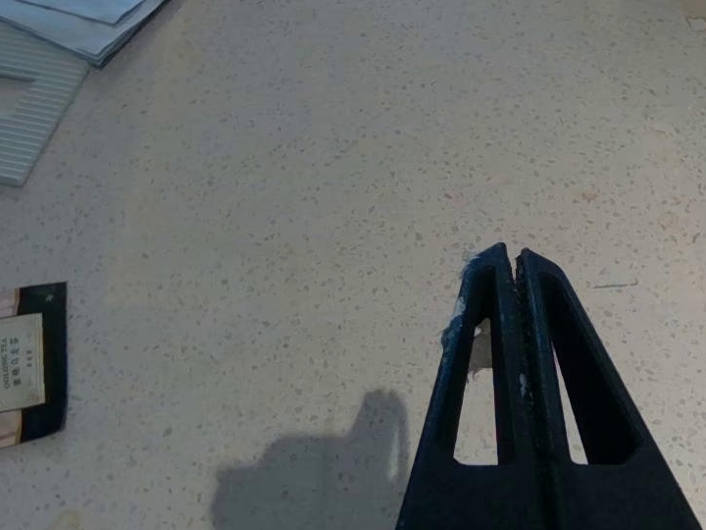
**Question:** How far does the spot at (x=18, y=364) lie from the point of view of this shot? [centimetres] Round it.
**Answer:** approx. 38 cm

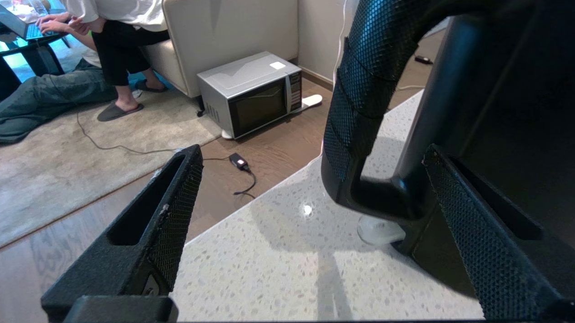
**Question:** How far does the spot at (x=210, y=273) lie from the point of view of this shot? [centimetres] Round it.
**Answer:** approx. 21 cm

